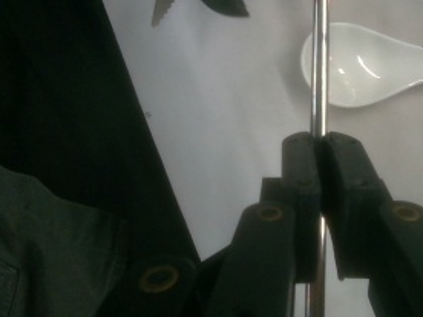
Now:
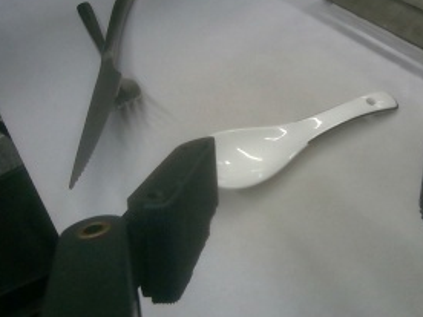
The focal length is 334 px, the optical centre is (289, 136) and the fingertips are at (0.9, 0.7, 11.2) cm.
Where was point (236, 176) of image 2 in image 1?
[334, 86]
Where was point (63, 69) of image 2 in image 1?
out of view
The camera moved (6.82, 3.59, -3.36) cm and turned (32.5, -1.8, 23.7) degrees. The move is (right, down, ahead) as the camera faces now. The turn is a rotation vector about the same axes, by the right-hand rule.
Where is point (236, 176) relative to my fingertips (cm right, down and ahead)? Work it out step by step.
Match in image 1: (334, 86)
Lens distortion: small
Corrected for the turn = (334, 86) rotated by (-32.5, 1.8, -23.7) degrees = (364, 261)
Parallax in x = 364 - 236 = 128 px
Pixels from centre = 364 - 289 = 75 px
Depth = (focal length × move right - pixels from centre × move ahead) / parallax = (334 × 6.82 - 75 × (-3.36)) / 128 = (2277.88 - (-252)) / 128 = 2529.88 / 128 = 19.8 cm
Right of the camera = (x - centre x) × depth / focal length = (236 - 289) × 19.8 / 334 = -3.1 cm
Down from the camera = (y - centre y) × depth / focal length = (176 - 136) × 19.8 / 334 = 2.4 cm
From the fingertips = (right, down, depth) - fingertips = (-3.1, 2.4, 19.8) - (0.9, 0.7, 11.2) = (-4.0, 1.7, 8.6) cm
Between the fingers? no
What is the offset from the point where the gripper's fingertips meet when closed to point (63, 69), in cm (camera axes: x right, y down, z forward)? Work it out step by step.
Match in image 1: out of view, so can't triangulate
Depth by eye ≈ 27.8 cm
Right of the camera ≈ -19.0 cm
Down from the camera ≈ -5.6 cm
From the fingertips = (right, down, depth) - fingertips = (-19.0, -5.6, 27.8) - (0.9, 0.7, 11.2) = (-19.9, -6.3, 16.6) cm
Between the fingers? no
